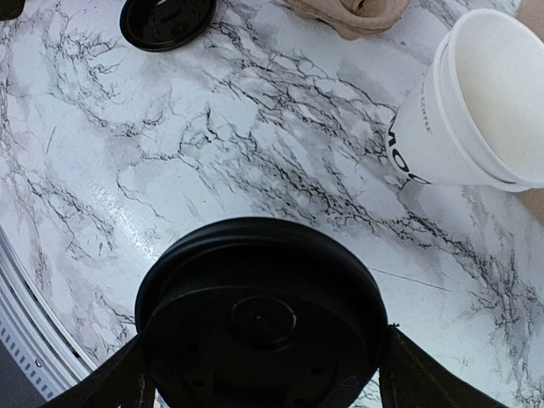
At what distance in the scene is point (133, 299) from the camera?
0.736ft

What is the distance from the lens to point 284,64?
8.80 inches

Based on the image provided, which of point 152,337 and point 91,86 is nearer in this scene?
point 152,337

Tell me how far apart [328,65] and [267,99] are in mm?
60

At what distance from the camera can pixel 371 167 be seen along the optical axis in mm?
218

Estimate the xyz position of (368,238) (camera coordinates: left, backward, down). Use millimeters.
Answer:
(-80, -216, 28)

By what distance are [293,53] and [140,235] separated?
0.20 m

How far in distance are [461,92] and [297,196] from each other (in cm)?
14.4

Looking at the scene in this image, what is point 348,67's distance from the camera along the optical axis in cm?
22.1

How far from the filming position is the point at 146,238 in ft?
0.74

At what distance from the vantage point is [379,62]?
21.9cm

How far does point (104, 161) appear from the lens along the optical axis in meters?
0.23

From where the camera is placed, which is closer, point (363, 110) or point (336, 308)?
point (336, 308)

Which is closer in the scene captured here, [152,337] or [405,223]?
[152,337]

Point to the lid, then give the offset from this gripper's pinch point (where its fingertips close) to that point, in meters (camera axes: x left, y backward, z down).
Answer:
[263,314], offset (0.001, 0.023, -0.023)

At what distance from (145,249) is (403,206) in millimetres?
210

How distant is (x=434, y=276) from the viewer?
21.2cm

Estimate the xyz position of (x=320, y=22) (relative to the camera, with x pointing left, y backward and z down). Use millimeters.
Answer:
(-49, -223, -158)
